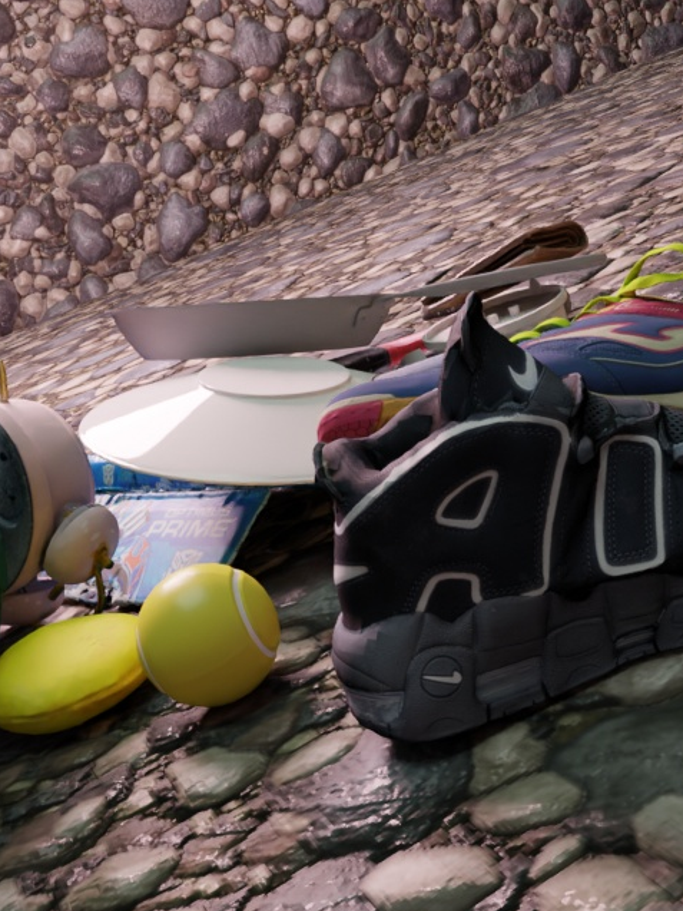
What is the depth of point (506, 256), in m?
0.946
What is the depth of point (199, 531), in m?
0.815
